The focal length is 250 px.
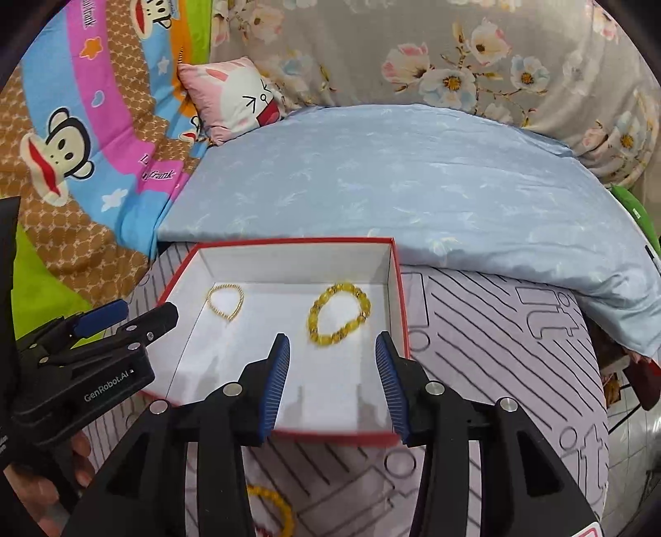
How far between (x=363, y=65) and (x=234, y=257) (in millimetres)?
879

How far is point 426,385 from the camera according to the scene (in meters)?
0.075

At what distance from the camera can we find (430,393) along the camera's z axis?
7.2 centimetres

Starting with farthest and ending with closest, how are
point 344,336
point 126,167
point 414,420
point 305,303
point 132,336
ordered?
point 126,167 → point 305,303 → point 344,336 → point 132,336 → point 414,420

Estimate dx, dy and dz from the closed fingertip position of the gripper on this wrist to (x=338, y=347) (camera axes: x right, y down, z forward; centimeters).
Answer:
(0.5, 2.9, 10.9)

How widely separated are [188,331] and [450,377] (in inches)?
10.89

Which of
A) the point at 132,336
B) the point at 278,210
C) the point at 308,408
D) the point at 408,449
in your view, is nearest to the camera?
the point at 132,336

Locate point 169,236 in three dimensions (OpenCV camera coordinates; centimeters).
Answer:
(-27.6, -7.0, 36.9)

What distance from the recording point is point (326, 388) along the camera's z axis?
20.9cm

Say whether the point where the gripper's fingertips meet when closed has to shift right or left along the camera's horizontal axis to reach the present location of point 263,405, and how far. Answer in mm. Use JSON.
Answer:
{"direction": "left", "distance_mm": 23}

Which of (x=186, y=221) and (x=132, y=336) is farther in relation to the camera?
(x=186, y=221)

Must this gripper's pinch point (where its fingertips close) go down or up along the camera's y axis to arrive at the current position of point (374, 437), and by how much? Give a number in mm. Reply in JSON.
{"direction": "down", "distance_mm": 59}

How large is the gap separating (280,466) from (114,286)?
0.418 metres

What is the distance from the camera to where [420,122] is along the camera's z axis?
2.200 feet

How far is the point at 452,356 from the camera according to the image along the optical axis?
0.707 feet

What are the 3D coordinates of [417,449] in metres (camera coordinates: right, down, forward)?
(0.068, 0.136, 0.162)

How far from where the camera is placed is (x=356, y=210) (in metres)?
0.340

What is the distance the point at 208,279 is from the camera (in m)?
0.299

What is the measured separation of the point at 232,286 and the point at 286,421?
0.181 m

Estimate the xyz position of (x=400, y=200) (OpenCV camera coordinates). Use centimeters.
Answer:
(10.0, -11.3, 35.2)

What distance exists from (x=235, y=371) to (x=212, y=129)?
0.777 metres

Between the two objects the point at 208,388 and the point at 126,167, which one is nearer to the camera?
the point at 208,388

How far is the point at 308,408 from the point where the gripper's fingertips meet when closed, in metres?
0.102

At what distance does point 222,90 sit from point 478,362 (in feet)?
3.078

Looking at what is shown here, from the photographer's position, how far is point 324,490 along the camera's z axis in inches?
5.72

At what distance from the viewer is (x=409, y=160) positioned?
46.1cm

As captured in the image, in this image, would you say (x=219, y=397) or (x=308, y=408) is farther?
(x=308, y=408)
